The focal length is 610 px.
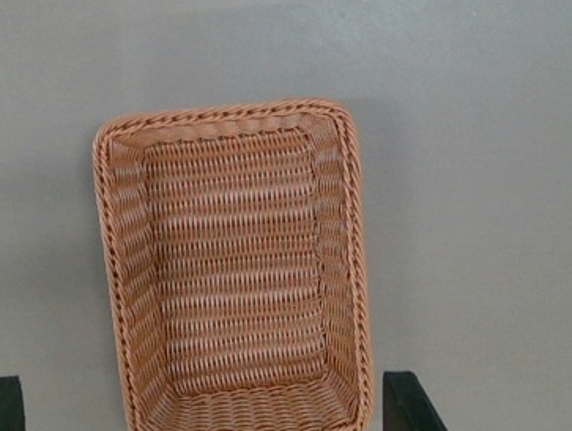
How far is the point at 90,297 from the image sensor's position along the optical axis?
638 millimetres

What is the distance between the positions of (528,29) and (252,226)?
334 mm

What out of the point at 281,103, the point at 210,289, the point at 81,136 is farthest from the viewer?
the point at 210,289

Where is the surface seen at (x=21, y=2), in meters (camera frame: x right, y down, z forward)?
(-0.261, -0.209, 0.568)

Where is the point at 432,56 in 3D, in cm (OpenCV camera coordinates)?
(14.4, -15.7, 59.8)

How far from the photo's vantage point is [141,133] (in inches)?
22.43

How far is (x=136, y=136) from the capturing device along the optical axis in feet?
1.879

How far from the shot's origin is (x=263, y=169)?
0.613m

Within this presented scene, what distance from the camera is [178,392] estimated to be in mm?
665

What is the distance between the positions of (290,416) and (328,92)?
32.8 cm

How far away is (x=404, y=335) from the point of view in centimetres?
66.4

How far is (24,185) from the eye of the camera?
60.9cm

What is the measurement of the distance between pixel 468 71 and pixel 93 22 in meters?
0.373

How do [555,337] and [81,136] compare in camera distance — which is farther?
[555,337]

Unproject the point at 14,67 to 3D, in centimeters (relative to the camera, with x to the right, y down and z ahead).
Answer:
(-27.1, -14.8, 58.2)

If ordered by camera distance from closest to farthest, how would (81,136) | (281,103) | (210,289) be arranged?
(281,103) < (81,136) < (210,289)

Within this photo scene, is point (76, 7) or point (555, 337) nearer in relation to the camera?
point (76, 7)

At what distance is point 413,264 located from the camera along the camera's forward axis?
647 millimetres

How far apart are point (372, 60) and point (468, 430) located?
409 millimetres

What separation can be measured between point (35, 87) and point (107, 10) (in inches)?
4.21

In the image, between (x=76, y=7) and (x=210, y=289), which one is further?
(x=210, y=289)

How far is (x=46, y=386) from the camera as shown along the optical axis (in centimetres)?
65.7

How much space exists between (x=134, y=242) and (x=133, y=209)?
0.033 metres
